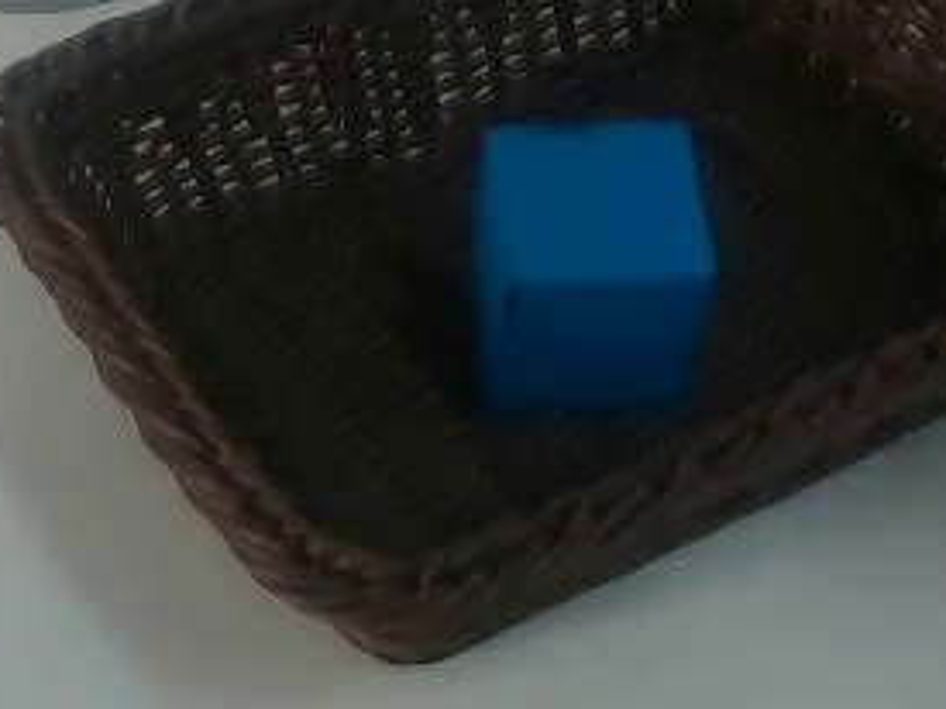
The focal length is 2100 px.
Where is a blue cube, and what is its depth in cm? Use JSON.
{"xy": [589, 225], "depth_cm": 49.7}
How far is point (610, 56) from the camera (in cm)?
60.3
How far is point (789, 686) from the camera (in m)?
0.509
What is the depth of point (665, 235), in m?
0.496
